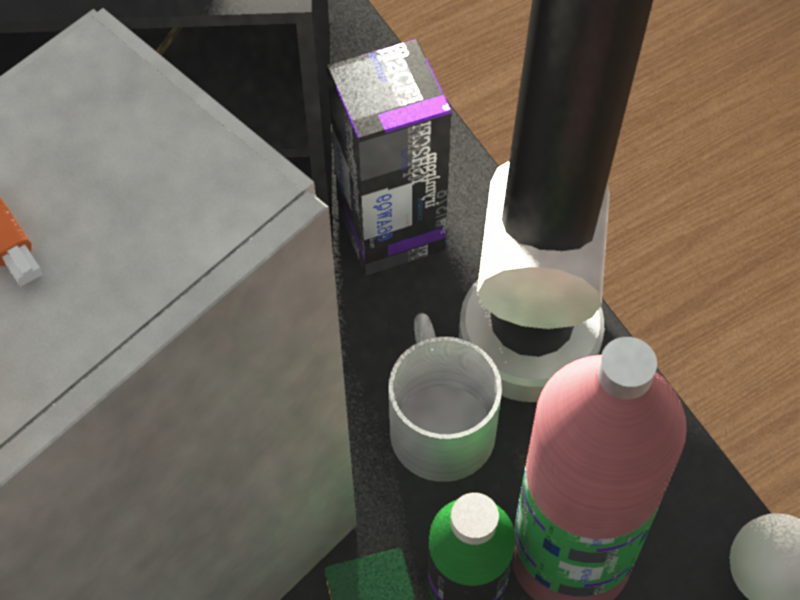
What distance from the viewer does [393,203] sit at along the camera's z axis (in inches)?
42.36

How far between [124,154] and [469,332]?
451 millimetres

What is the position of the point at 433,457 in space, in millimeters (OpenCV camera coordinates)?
(24, 113, 1029)

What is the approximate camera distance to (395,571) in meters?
1.007

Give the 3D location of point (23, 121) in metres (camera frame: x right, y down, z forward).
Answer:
(-0.184, -0.087, 0.698)

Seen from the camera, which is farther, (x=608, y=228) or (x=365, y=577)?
(x=608, y=228)

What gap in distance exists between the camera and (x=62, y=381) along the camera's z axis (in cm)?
62.9

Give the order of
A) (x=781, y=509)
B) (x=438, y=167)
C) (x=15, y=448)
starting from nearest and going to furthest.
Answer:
1. (x=15, y=448)
2. (x=438, y=167)
3. (x=781, y=509)

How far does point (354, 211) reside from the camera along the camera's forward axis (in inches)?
43.54

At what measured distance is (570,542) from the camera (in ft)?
2.943

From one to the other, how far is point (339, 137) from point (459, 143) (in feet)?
0.591

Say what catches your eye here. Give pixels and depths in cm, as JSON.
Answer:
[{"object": "box", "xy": [390, 154], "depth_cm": 101.9}]

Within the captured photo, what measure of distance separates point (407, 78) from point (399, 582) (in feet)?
1.166

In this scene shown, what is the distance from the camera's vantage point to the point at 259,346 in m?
0.715

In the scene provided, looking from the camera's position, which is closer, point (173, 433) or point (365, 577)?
point (173, 433)

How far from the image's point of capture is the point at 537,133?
84.3cm

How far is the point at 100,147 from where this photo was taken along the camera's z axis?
2.265ft

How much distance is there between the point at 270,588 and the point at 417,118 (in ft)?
1.119
